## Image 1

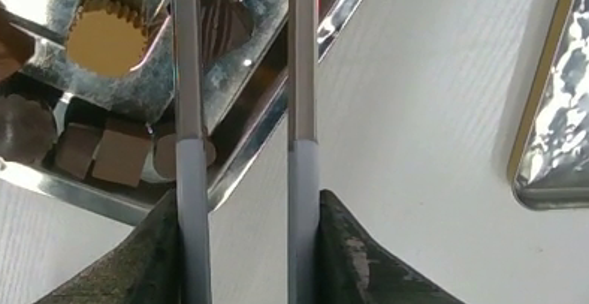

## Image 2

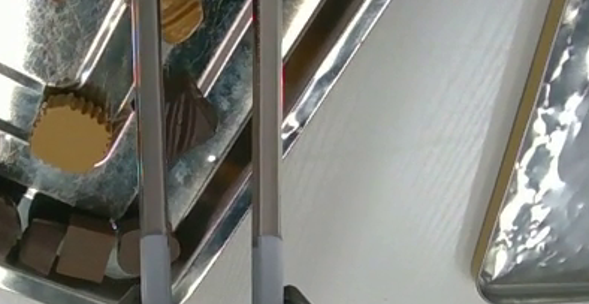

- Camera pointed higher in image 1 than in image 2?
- No
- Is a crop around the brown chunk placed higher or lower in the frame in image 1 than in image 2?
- Higher
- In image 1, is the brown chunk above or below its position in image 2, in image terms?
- Above
